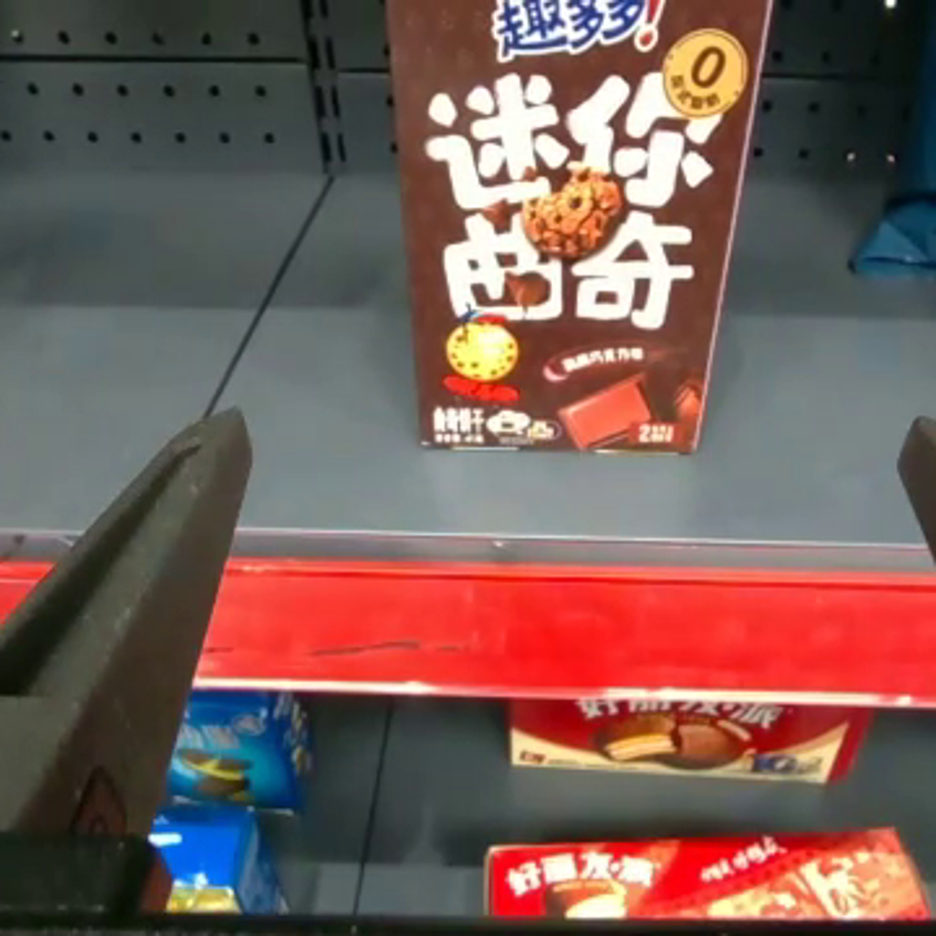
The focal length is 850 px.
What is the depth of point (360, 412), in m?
0.309
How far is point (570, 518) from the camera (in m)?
0.265
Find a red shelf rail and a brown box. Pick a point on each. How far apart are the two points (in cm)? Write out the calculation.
Red shelf rail: pixel (331, 625), depth ~ 25.3 cm
Brown box: pixel (573, 100), depth ~ 22.4 cm
Gap in the image plane ~ 16.0 cm
Depth gap = 25.3 - 22.4 = 2.9 cm
Distance = sqrt(gap in the image plane**2 + depth gap**2) = sqrt(16.0**2 + 2.9**2) = 16.3 cm
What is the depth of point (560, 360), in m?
0.276
